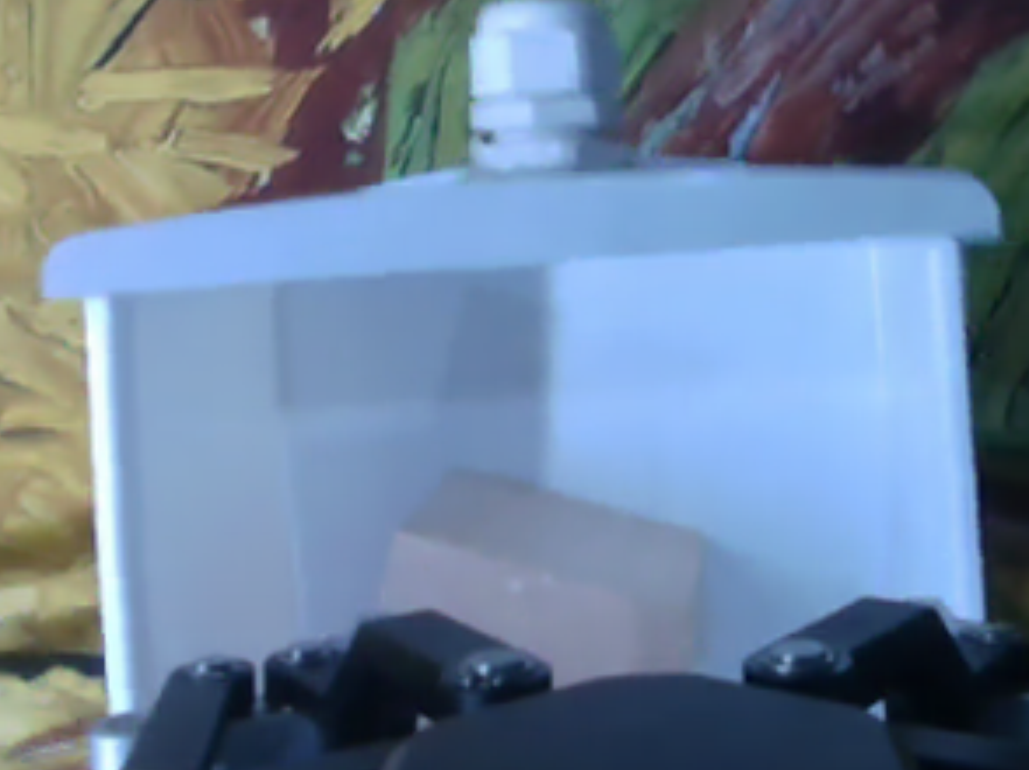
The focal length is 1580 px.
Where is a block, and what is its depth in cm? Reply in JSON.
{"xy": [551, 568], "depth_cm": 31.5}
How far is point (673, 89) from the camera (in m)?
0.457
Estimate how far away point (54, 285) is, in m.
0.279
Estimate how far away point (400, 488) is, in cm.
35.8
